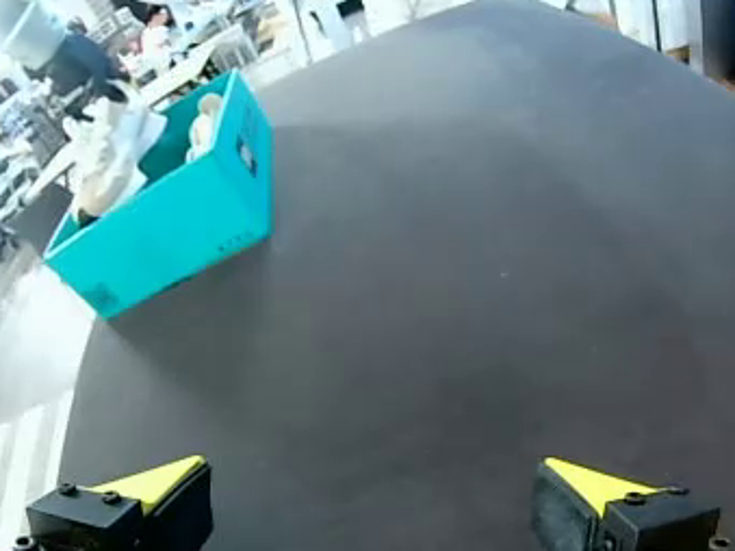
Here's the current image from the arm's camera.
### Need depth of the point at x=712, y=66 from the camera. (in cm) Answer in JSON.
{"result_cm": 156.5}

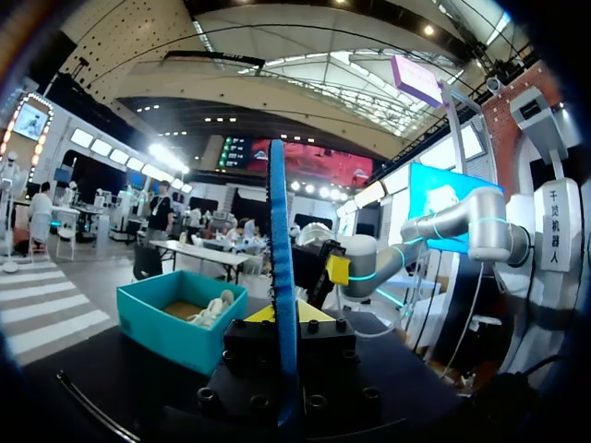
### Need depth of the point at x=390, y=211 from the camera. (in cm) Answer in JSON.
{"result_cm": 506.6}

